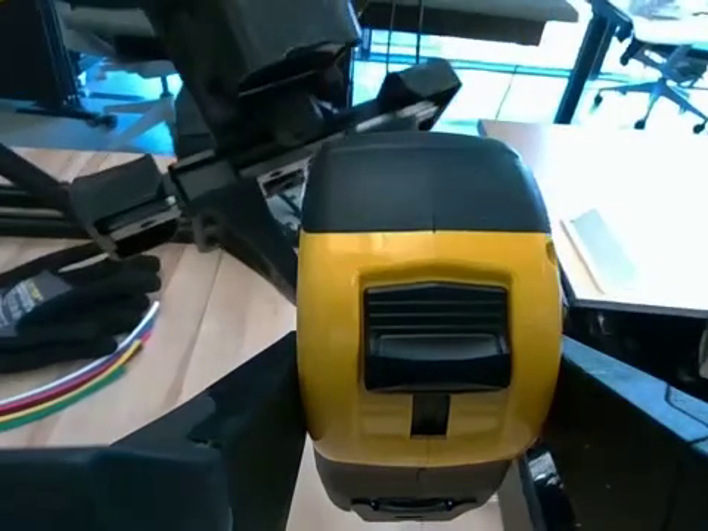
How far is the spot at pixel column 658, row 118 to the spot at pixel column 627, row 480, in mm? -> 3312
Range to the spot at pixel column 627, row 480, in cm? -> 6.7
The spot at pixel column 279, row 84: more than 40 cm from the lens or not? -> No
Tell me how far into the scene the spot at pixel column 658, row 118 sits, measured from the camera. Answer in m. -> 2.724
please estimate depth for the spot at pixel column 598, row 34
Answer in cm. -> 214.8
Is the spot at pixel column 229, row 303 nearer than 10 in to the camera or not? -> No
